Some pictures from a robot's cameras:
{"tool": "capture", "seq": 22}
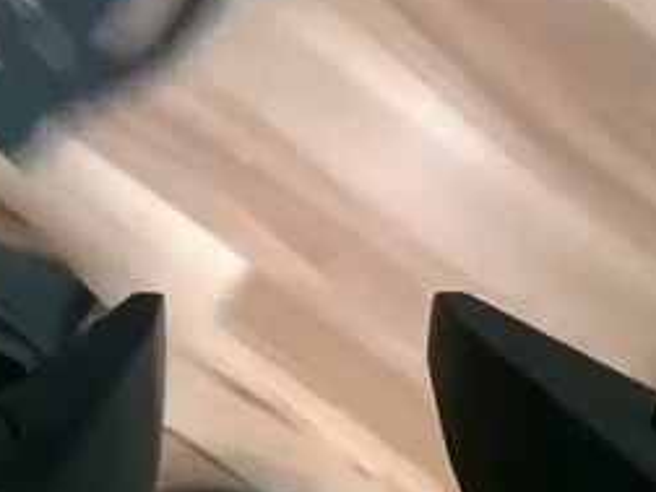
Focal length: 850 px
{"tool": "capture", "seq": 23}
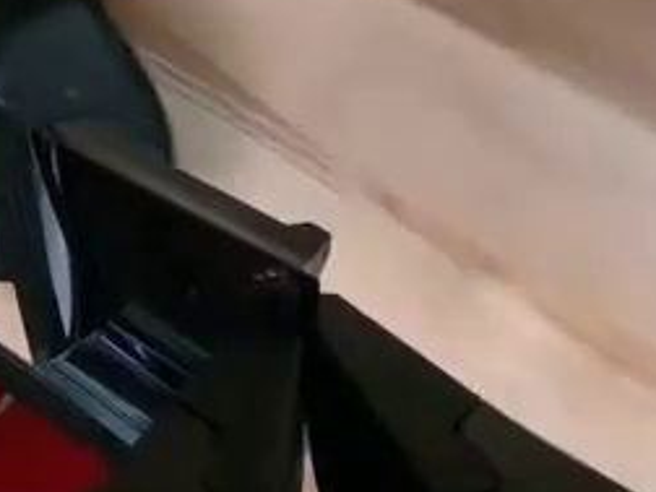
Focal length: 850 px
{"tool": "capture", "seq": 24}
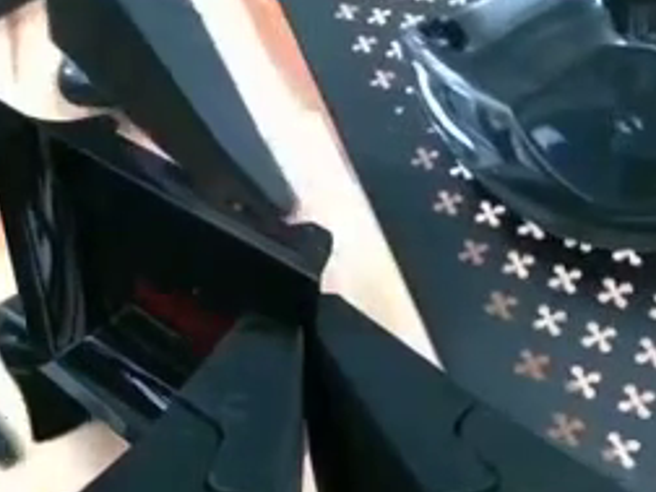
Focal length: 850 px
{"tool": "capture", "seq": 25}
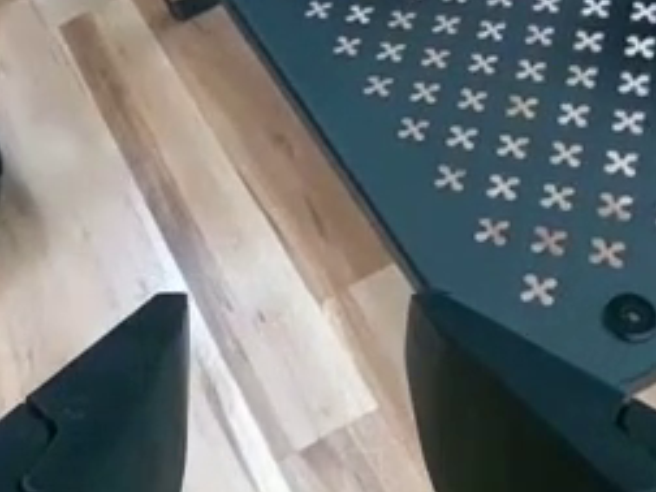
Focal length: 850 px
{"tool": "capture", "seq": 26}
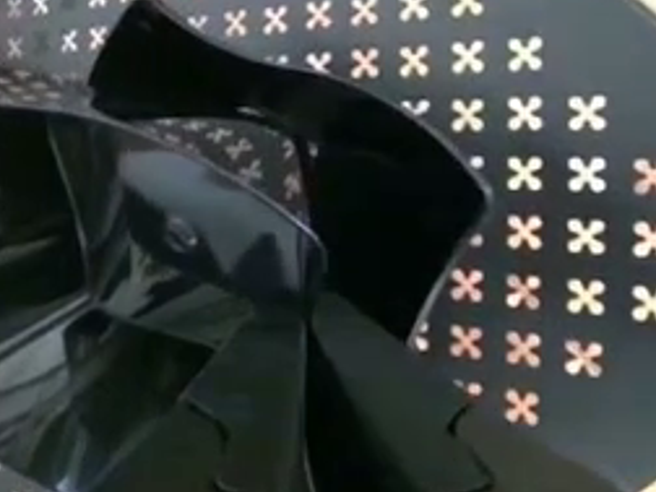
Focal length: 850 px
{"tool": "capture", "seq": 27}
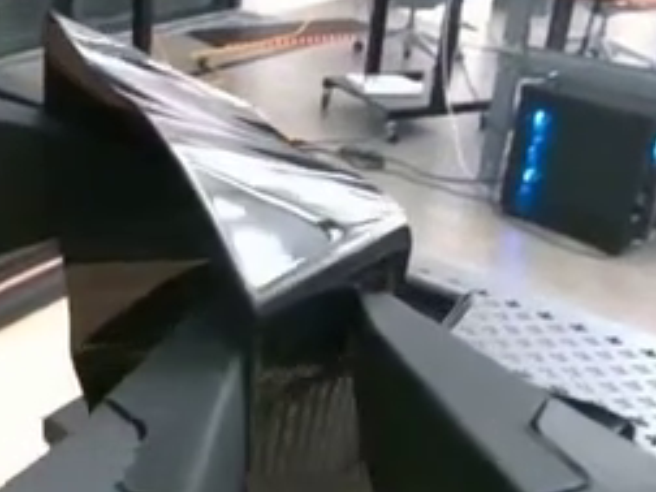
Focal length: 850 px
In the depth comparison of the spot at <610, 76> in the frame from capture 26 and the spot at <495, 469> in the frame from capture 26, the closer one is the spot at <495, 469> in the frame from capture 26.
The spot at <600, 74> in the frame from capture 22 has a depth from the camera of thirteen inches.
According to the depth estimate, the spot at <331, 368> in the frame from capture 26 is three inches from the camera.
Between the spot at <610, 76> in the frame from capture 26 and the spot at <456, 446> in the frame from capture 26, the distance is four inches.
